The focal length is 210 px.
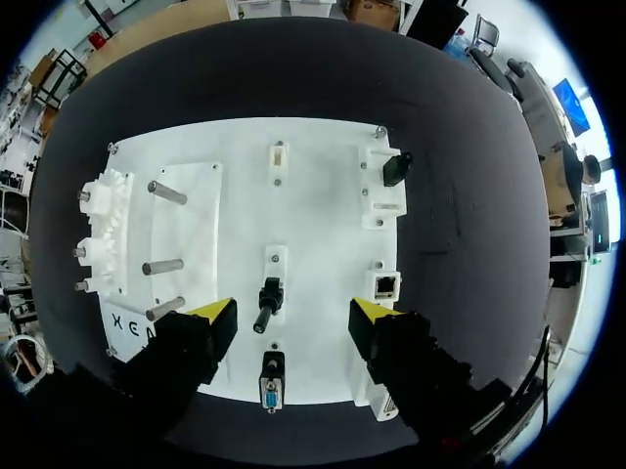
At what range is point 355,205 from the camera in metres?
0.153

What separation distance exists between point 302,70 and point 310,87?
0.028 metres

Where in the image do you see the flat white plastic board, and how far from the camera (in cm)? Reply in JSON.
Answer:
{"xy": [323, 195], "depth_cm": 15.3}

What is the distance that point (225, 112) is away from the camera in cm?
16.5

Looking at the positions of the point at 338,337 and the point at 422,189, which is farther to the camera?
the point at 422,189

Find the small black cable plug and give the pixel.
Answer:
(266, 296)

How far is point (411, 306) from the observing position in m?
0.157

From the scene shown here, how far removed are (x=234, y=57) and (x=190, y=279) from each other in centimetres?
24.4

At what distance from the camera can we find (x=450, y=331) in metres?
0.157

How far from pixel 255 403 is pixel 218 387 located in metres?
0.039

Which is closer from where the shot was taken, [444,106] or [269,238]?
[269,238]

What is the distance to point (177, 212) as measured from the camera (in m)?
0.142

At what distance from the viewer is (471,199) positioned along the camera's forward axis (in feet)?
0.554

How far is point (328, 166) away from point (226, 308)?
4.82 inches

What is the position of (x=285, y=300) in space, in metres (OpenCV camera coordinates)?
(-0.012, 0.053, 0.147)

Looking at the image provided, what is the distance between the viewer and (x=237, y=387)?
138 mm

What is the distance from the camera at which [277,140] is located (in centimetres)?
15.6

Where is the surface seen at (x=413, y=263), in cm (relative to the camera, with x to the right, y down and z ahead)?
(9.7, 3.1, 16.1)
